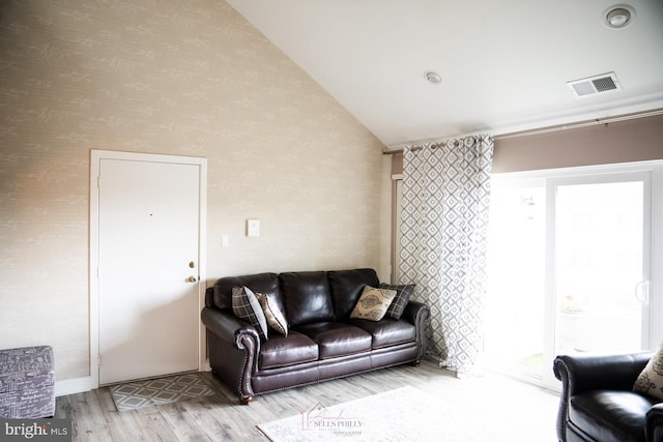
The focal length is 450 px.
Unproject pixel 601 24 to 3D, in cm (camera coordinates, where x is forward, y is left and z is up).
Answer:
(293, -174, 127)

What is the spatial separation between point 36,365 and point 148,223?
143 centimetres

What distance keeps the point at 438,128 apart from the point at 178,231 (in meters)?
2.84

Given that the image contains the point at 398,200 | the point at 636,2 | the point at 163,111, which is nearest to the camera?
the point at 636,2

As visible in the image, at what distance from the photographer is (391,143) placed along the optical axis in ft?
18.2

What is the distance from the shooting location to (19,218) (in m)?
3.55

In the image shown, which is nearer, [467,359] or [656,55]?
[656,55]

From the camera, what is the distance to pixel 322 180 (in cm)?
518

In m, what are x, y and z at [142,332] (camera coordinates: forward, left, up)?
(4.11, 1.71, -1.01)

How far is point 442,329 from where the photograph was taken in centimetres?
475

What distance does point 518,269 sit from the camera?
4.39m

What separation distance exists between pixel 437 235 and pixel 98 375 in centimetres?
346

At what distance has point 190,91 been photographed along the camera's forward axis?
4277mm

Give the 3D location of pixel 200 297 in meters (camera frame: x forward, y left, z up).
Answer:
(4.38, 1.26, -0.74)

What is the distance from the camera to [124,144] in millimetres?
3977

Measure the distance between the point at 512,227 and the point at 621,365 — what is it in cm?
185

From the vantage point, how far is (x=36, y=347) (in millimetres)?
3486

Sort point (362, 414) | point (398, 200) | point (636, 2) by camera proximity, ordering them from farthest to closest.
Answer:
point (398, 200)
point (362, 414)
point (636, 2)

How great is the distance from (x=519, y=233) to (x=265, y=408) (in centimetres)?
282

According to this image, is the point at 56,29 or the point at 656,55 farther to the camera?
the point at 56,29

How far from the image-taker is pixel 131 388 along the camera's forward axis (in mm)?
3885

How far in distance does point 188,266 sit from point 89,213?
97 cm

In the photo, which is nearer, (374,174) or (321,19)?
(321,19)
